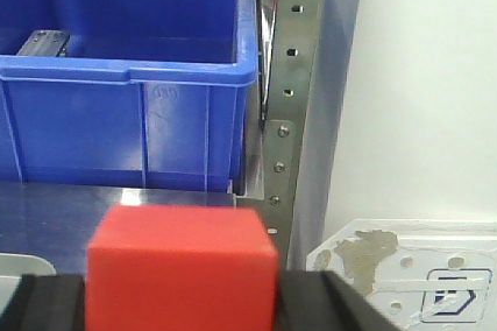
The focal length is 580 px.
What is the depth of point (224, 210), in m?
0.118
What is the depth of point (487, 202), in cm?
78.7
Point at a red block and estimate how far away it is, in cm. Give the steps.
Position in the image: (180, 279)
Opposite edges: (85, 308), (272, 319)
Size in pixels = √((272 - 85)² + (319 - 308)²) = 187 px
Physical size ≈ 3.2 cm
Depth = focal length · physical size / size in pixels = 580 · 3.2 / 187 = 9.9 cm
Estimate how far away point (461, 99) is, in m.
0.729
